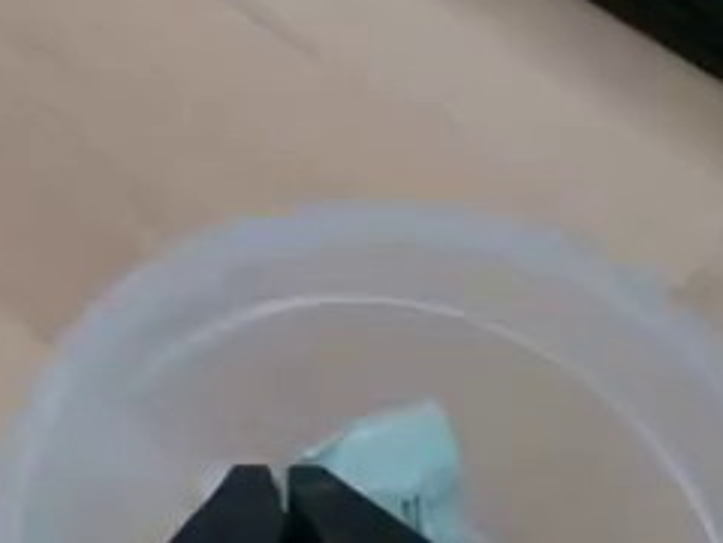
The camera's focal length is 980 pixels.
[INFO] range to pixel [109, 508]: 0.162 m
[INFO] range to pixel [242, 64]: 0.226 m
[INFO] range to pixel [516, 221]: 0.215 m
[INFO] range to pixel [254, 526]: 0.086 m
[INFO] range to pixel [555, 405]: 0.190 m
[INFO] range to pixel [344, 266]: 0.198 m
